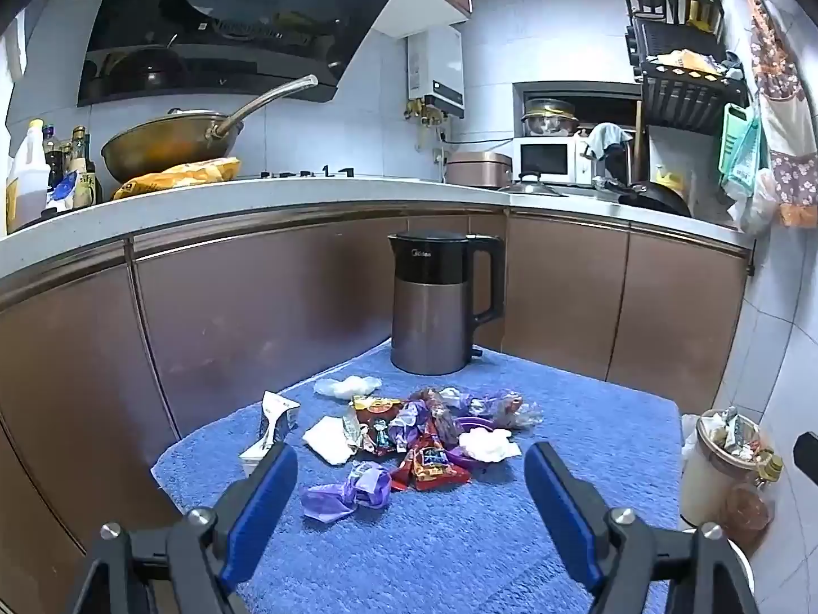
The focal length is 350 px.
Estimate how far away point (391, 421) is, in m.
0.436
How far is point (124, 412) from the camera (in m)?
0.336
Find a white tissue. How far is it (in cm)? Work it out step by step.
Pixel: (483, 445)
Edges: (459, 445), (516, 445)
Span in the image = 516 - 459 = 57 px
Actual span ≈ 6.5 cm
Distance = focal length × actual span / span in the image = 350 × 6.5 / 57 = 39.9 cm
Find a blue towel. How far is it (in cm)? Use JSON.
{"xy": [442, 596], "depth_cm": 23.3}
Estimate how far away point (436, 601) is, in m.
0.229
